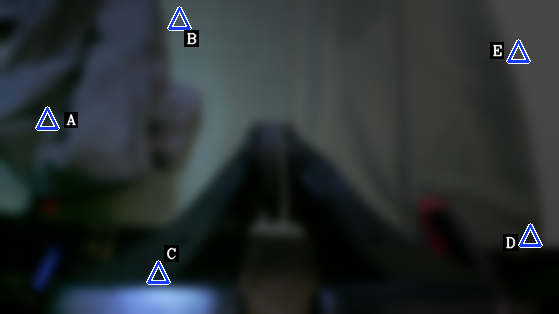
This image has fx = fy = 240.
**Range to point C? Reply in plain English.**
The depth of point C is 1.9 inches.

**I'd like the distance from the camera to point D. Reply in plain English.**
Measured from the camera, point D is 10.6 inches away.

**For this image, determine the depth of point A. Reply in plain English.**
From the lens, point A is about 7.9 inches away.

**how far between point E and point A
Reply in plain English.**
The actual distance between point E and point A is close to 23.9 inches.

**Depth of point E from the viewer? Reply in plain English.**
Looking through the camera, point E is about 14.4 inches away.

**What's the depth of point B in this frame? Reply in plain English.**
The image puts point B at a depth of 11.7 inches.

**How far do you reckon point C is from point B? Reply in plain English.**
The vector from point C to point B has a length of 13.1 inches.

